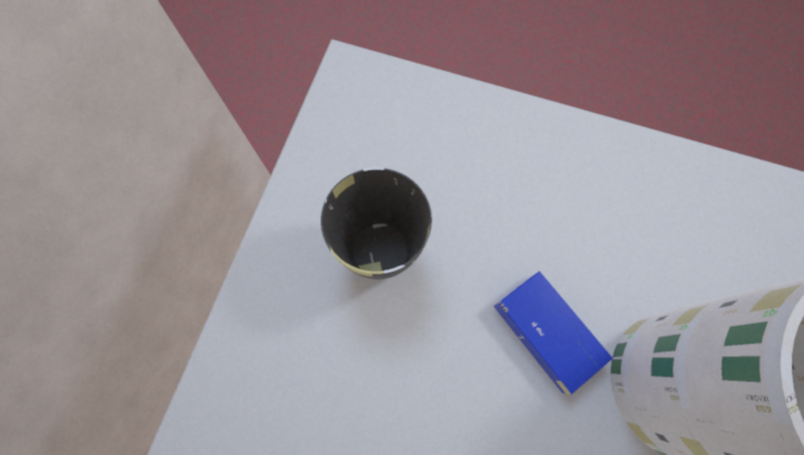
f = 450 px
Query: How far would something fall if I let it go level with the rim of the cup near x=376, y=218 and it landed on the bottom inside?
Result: ~8.9 cm
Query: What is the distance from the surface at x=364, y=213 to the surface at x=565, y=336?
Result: ~19.6 cm
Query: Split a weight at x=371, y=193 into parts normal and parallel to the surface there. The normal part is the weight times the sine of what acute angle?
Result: ~8°
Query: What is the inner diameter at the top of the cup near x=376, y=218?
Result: ~7.7 cm
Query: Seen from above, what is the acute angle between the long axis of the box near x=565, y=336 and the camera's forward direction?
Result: ~40°
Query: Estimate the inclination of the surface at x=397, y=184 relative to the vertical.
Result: ~5°
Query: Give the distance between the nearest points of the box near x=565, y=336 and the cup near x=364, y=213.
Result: ~8.0 cm
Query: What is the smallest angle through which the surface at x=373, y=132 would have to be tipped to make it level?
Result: ~0°
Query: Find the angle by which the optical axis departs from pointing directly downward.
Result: ~17°
